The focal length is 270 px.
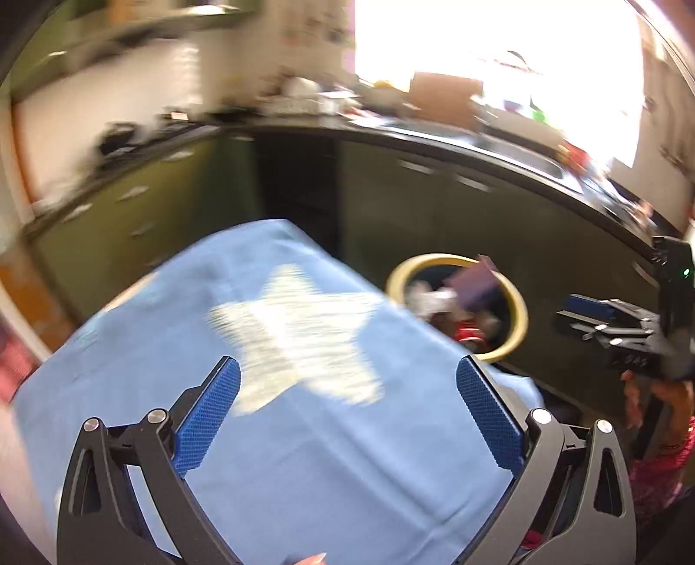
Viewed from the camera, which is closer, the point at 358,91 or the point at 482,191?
the point at 482,191

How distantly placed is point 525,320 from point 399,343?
242 millimetres

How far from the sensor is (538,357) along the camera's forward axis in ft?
2.616

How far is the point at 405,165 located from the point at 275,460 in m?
0.808

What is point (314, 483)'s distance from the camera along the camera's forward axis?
0.604 feet

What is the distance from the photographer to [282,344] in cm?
29.3

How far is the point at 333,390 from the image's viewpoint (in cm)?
25.3

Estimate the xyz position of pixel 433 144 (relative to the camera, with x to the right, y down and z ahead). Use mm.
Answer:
(260, -416, 670)

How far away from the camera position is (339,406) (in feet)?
0.789

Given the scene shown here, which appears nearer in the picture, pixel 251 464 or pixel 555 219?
pixel 251 464

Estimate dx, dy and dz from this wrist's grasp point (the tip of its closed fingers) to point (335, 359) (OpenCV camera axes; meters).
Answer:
(-0.010, 0.043, 0.149)

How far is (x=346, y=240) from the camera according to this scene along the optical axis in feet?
3.788

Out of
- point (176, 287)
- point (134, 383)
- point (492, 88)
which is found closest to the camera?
point (134, 383)

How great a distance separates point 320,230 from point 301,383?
1036 millimetres

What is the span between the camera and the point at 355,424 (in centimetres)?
22.7

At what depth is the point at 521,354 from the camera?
33.49 inches

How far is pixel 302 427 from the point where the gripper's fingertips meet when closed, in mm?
140

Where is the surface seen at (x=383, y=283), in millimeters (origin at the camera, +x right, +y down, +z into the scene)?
(168, -18, 1158)

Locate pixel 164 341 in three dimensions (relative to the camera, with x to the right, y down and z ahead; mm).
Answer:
(-236, 71, 288)

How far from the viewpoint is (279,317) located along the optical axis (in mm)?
322

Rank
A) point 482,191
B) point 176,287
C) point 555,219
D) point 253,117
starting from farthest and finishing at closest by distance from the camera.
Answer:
point 253,117 > point 482,191 > point 555,219 > point 176,287

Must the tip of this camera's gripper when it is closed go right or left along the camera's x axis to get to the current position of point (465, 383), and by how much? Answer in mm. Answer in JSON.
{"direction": "right", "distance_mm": 52}

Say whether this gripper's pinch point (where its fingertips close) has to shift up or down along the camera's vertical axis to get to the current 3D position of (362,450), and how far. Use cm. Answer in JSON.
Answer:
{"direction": "down", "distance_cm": 11.2}

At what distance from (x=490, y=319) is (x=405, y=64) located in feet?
4.277

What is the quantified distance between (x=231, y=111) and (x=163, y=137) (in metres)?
0.457

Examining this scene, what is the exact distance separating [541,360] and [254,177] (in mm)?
1624

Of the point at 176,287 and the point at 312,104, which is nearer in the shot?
the point at 176,287
